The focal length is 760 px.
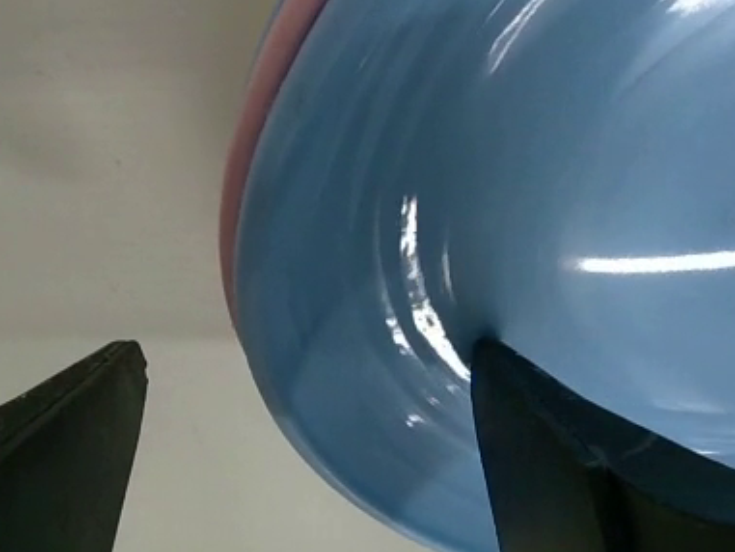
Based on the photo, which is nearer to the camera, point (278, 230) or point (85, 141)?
point (278, 230)

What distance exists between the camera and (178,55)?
137 mm

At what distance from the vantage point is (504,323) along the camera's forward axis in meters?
0.138

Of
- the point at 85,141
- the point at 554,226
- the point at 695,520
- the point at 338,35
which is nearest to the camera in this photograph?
the point at 695,520

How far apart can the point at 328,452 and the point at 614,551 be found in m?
0.083

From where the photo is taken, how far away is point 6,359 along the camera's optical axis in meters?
0.213

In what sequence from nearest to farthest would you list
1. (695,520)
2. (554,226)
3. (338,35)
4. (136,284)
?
(695,520) < (338,35) < (554,226) < (136,284)

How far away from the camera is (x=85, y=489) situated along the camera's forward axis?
0.369 feet

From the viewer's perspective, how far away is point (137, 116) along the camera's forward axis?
14.8 centimetres

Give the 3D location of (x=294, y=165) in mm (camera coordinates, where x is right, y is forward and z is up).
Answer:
(-11, 110, 16)

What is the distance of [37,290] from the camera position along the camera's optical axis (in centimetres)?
18.9

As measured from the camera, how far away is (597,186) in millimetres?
121

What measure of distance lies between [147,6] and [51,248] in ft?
0.238

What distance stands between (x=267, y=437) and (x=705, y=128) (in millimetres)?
160

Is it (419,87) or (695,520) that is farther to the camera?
(419,87)

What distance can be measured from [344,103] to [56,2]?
0.206ft

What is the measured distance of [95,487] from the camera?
0.382ft

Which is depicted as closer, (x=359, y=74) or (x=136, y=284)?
(x=359, y=74)

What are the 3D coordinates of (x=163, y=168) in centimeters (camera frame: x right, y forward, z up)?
(-4.3, 15.7, 2.3)

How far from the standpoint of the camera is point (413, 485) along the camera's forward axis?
6.25 inches

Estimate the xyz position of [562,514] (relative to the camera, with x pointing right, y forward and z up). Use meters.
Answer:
(0.023, 0.090, -0.028)

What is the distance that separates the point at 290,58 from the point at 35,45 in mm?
64

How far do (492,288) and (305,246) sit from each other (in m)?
0.034
